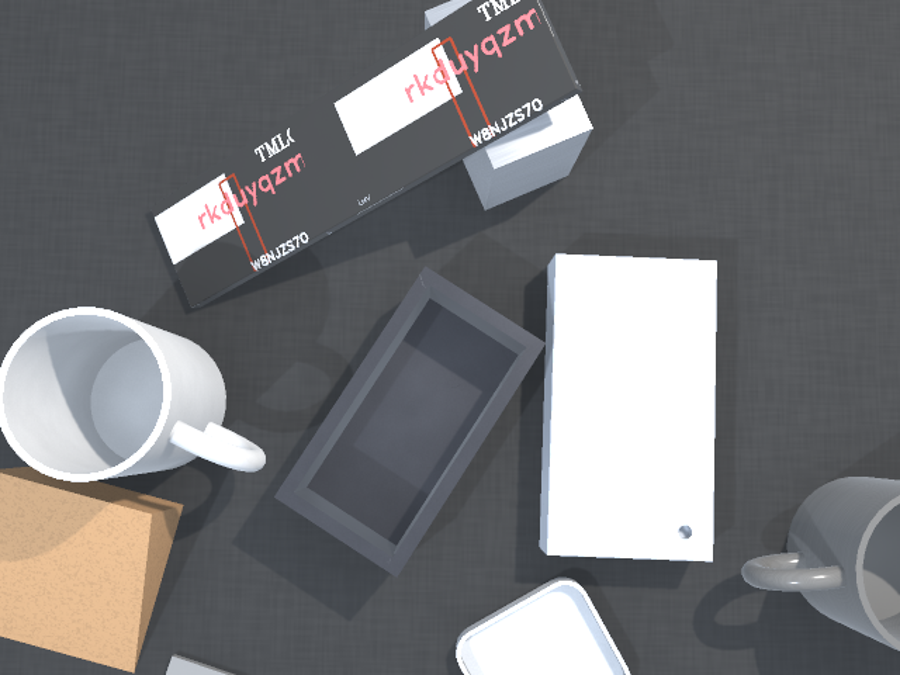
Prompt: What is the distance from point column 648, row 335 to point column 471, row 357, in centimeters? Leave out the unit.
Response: 9

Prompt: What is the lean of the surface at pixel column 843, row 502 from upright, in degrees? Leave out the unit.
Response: 0

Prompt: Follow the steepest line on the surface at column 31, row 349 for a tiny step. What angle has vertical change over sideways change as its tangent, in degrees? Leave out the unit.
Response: 90

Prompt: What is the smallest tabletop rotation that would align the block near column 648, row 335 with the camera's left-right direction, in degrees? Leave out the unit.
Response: 88

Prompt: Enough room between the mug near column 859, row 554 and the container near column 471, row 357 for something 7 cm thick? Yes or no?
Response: yes

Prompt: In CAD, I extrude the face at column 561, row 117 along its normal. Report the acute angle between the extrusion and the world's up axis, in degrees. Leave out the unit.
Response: 0

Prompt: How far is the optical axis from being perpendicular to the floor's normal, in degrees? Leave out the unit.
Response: 84

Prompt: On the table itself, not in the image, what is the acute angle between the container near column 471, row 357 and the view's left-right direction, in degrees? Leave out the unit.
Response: 57

